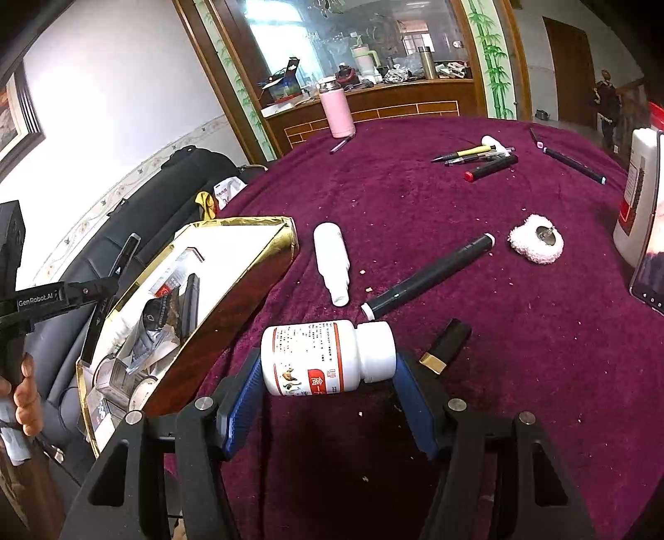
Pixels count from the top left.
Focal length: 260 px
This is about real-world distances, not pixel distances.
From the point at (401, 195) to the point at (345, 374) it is 28.5 cm.
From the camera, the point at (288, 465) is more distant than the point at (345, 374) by 3.3 cm.
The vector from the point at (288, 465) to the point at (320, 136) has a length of 78.6 cm.
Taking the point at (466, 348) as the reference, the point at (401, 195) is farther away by 16.1 cm.
